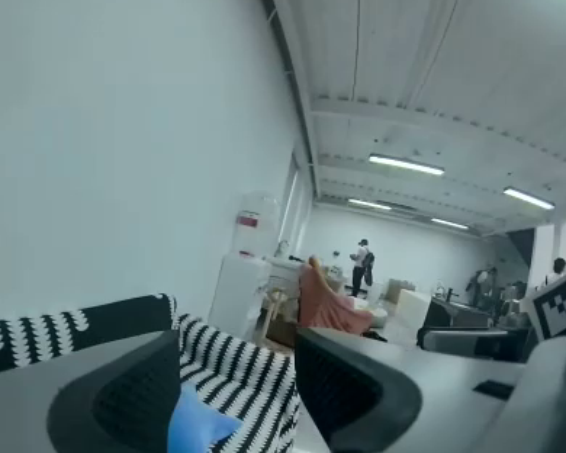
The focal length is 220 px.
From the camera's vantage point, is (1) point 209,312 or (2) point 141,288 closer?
(2) point 141,288

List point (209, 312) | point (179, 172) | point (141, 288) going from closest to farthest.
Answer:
point (141, 288) → point (179, 172) → point (209, 312)

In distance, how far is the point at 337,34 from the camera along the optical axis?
4.978 ft

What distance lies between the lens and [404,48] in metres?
1.50

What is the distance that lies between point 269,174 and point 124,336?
1.73 m

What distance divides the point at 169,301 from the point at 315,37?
88.96 inches

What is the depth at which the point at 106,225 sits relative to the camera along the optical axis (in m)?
0.53

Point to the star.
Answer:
[201, 436]

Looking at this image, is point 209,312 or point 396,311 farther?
point 396,311

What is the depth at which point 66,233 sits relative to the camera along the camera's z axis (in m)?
0.40

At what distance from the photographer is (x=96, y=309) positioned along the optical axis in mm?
505

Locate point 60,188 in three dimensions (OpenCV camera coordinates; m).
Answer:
(-0.544, -0.098, 0.369)

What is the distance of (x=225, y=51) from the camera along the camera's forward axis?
0.94 meters

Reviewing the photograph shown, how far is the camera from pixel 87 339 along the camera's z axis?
436 millimetres

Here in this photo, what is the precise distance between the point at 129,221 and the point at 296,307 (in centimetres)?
174.8

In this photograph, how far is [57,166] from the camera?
35.0cm

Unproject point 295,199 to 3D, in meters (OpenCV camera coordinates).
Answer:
(0.233, -0.494, 4.074)

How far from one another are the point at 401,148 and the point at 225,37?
3041 millimetres
